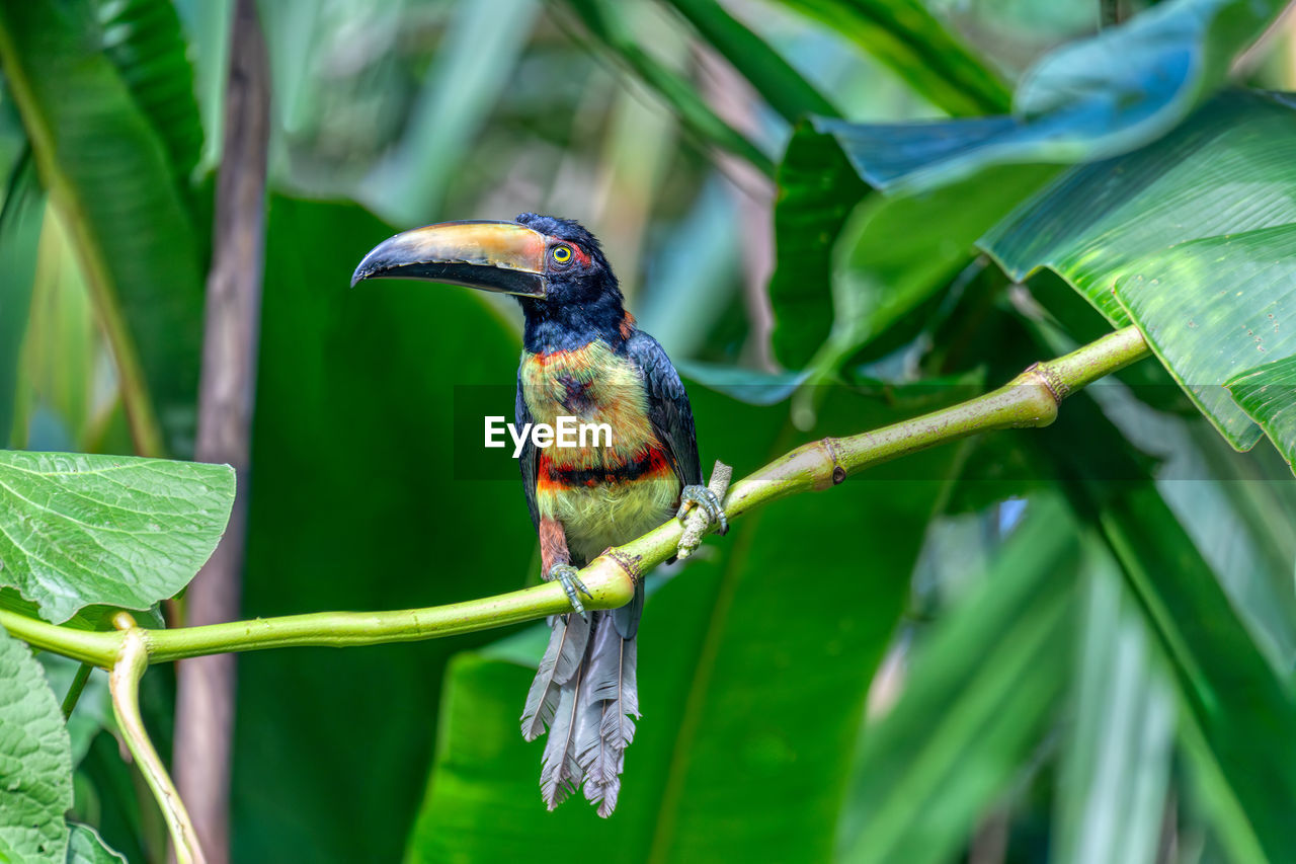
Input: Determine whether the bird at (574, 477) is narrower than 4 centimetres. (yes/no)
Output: No
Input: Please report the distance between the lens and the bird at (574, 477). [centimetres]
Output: 84.5
